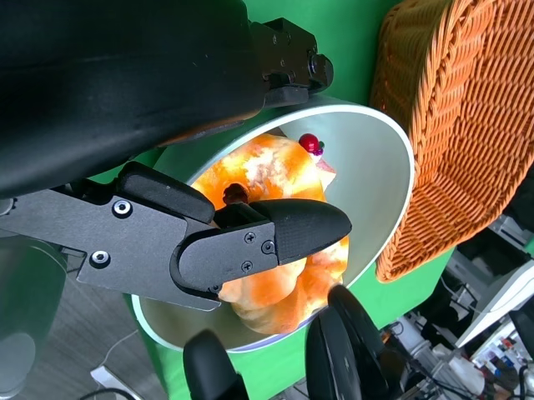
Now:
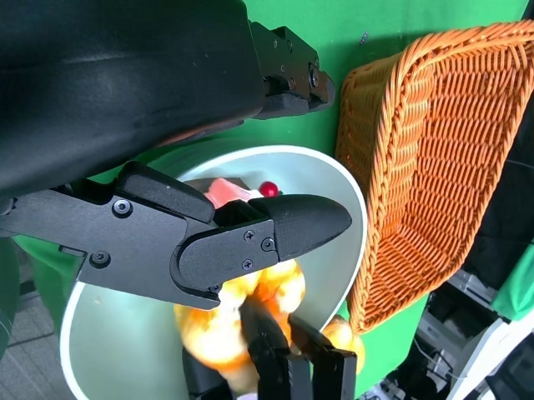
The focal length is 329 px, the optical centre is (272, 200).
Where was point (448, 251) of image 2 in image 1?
[485, 201]
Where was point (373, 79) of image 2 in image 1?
[418, 20]
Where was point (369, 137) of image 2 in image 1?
[408, 90]
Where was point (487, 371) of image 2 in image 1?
[512, 306]
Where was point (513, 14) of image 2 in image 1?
out of view
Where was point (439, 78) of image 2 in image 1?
[499, 8]
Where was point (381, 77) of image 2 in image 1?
[428, 18]
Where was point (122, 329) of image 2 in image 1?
hidden
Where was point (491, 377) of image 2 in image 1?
[514, 311]
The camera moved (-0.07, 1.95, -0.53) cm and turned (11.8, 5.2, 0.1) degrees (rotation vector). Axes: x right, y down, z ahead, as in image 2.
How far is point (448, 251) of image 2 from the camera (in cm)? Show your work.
Match in image 1: (485, 201)
Lens distortion: small
Without the rotation = (485, 201) rotated by (-11.8, -5.2, -0.1) degrees = (449, 268)
Parallax in y = 268 - 251 = 17 px
Pixels from centre = 268 - 200 = 68 px
Depth = (focal length · move down - pixels from centre · move ahead) / parallax = (329 · 1.95 - 68 · (-0.53)) / 17 = (641.55 - (-36.04)) / 17 = 677.59 / 17 = 39.9 cm
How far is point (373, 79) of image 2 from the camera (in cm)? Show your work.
Match in image 1: (418, 20)
Lens distortion: small
Without the rotation = (418, 20) rotated by (-11.8, -5.2, -0.1) degrees = (373, 104)
Parallax in y = 104 - 79 = 25 px
Pixels from centre = 104 - 200 = -96 px
Depth = (focal length · move down - pixels from centre · move ahead) / parallax = (329 · 1.95 - (-96) · (-0.53)) / 25 = (641.55 - 50.88) / 25 = 590.67 / 25 = 23.6 cm
